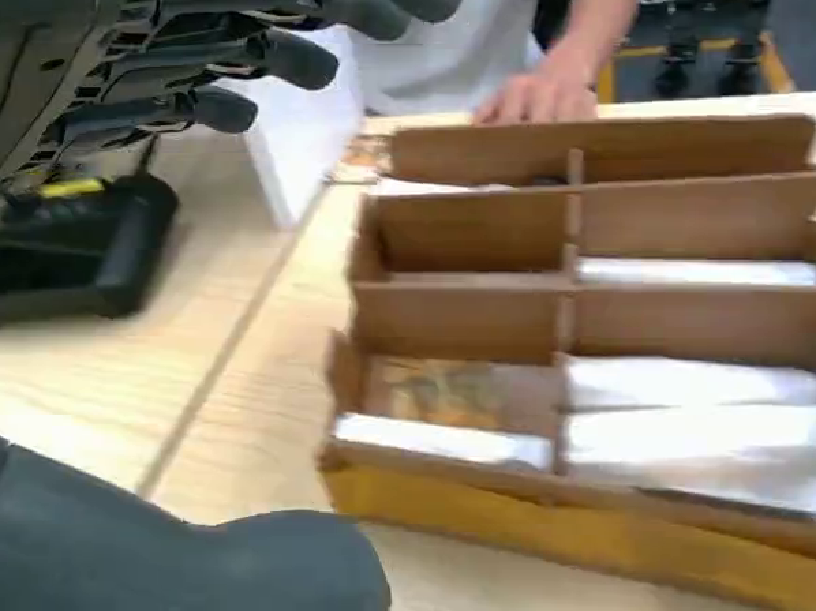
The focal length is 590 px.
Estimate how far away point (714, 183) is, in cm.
24.9
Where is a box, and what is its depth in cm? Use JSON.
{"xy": [700, 188], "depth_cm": 25.2}
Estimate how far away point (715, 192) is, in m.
0.25
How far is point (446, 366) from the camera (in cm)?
30.0
